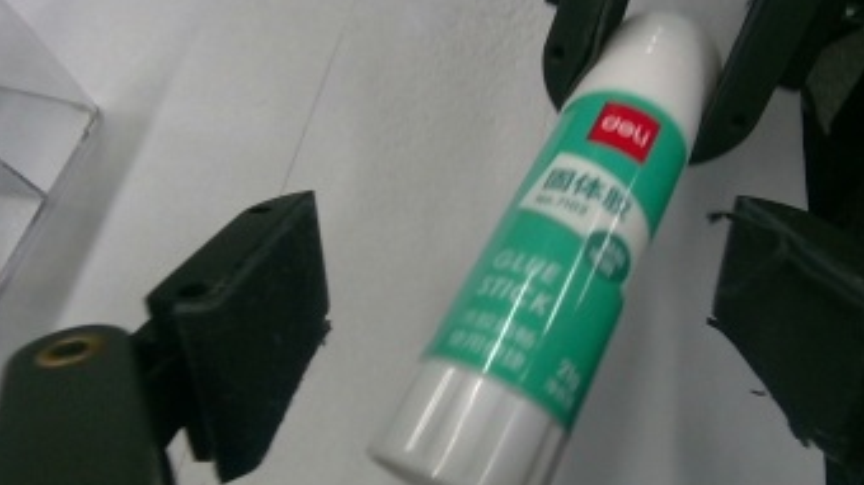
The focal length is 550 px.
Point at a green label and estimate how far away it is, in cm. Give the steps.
Location: (557, 265)
Endpoints: (507, 215), (628, 275)
Apparent size = √((628 - 507)² + (275 - 215)²) = 135 px
Actual size ≈ 2.1 cm
Depth = focal length · actual size / apparent size = 550 · 2.1 / 135 = 8.6 cm
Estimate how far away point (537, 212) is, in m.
0.085
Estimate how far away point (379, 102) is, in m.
0.221
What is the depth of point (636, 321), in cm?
19.3
